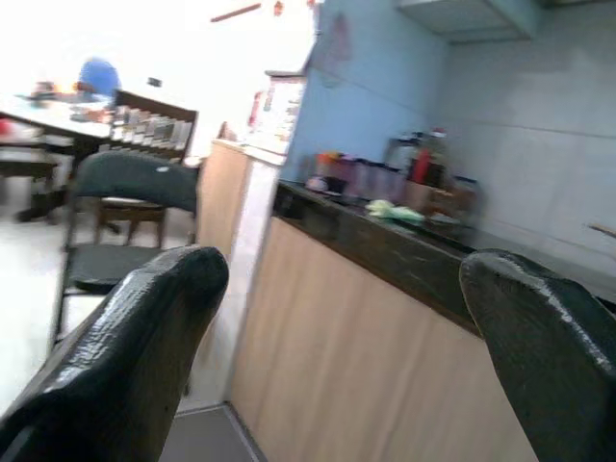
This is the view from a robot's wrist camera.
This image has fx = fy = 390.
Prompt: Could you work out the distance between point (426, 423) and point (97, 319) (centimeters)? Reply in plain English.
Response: The distance separating point (426, 423) and point (97, 319) is roughly 96.7 cm.

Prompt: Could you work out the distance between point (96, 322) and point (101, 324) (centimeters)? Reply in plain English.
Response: The distance separating point (96, 322) and point (101, 324) is roughly 0.1 cm.

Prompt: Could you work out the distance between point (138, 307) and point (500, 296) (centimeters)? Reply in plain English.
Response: The distance separating point (138, 307) and point (500, 296) is roughly 7.5 cm.

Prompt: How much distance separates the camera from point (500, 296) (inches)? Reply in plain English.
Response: Measured from the camera, point (500, 296) is 3.4 in away.

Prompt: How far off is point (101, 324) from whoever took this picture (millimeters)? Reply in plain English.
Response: The distance from the camera to point (101, 324) is 64 mm.

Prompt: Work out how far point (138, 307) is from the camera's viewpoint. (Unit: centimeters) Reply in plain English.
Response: Seen from the camera, point (138, 307) lies at a depth of 6.7 cm.

